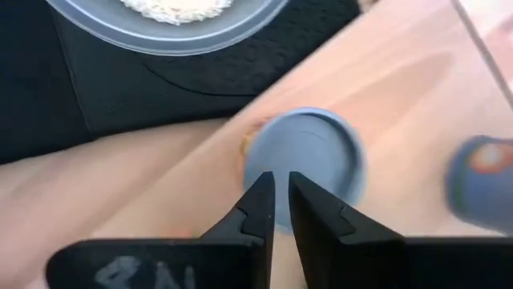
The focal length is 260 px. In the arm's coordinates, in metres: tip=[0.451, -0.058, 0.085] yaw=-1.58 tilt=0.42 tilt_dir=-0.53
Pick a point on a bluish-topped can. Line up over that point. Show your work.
Bluish-topped can: pixel (312, 156)
Spot straight below the gripper: (254, 174)
Gap right in the picture ~ 0.025 m
Gap up in the picture ~ 0.012 m
Picture right, in the arm's axes = (cos(yaw), sin(yaw)) = (cos(-1.58), sin(-1.58)) = (-0.009, -1.000)
Picture up, in the arm's axes = (-sin(yaw), cos(yaw)) = (1.000, -0.009)
Move = gap right * picture right + gap up * picture up = 0.025 * (-0.009, -1.000) + 0.012 * (1.000, -0.009) = (0.012, -0.025) m
New position = tip + move = (0.451, -0.058) + (0.012, -0.025) = (0.463, -0.083) m
Distance to move = sqrt(0.012**2 + (-0.025)**2) = 0.028 m
Lined up before moving (within 0.02 m)? 0.028 >= 0.02, so no
